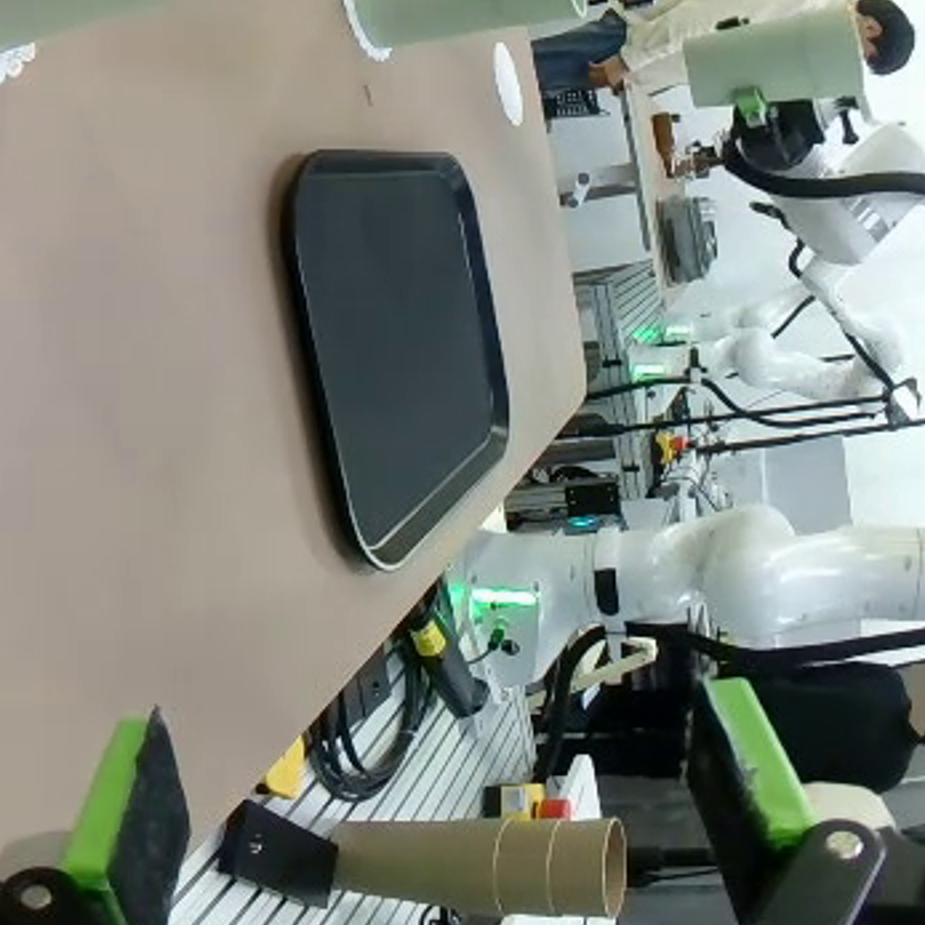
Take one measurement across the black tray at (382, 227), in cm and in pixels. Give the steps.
Real span ≈ 28.1 cm
Edge pixels: (366, 152), (434, 524)
Span in the image = √((434 - 366)² + (524 - 152)²) = 378 px
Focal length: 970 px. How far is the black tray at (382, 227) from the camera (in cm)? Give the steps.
Depth = focal length · real span / span in the image = 970 · 28.1 / 378 = 72.1 cm
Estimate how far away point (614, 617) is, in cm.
104.4
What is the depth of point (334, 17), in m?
0.67
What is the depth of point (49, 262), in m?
0.36
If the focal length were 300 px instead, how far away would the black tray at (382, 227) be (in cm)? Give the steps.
Depth = focal length · real span / span in the image = 300 · 28.1 / 378 = 22.3 cm
